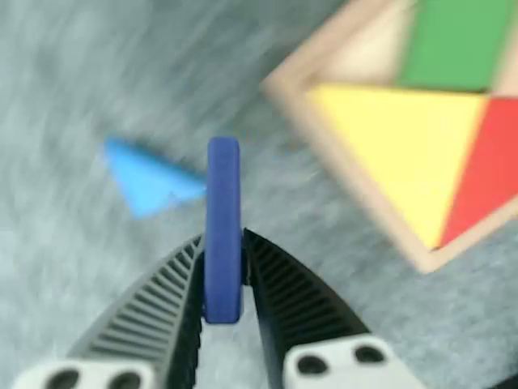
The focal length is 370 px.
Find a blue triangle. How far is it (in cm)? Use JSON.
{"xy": [154, 184], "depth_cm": 15.1}
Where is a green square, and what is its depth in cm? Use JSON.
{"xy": [457, 40], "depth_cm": 12.5}
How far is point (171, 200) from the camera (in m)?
0.156
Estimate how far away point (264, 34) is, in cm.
12.3
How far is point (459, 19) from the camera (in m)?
0.122
